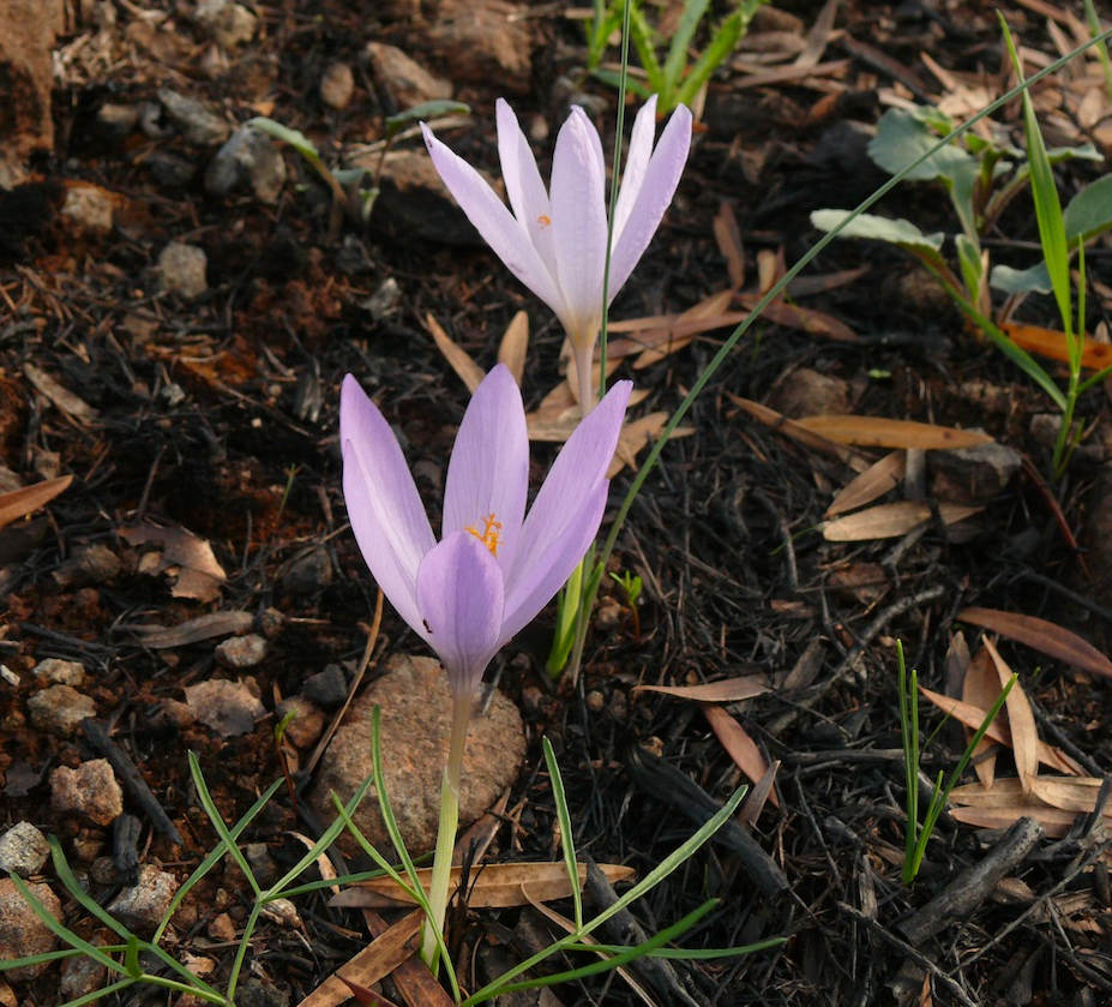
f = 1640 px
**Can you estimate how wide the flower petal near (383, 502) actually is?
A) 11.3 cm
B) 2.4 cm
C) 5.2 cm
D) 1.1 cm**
D

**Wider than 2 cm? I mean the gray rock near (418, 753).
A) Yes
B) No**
A

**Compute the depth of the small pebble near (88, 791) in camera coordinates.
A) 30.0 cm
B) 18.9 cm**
A

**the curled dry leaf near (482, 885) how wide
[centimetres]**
0.7 cm

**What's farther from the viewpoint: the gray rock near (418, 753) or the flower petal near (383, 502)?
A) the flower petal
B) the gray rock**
B

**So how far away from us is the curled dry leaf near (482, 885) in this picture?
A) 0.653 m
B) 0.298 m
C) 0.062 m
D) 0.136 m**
B

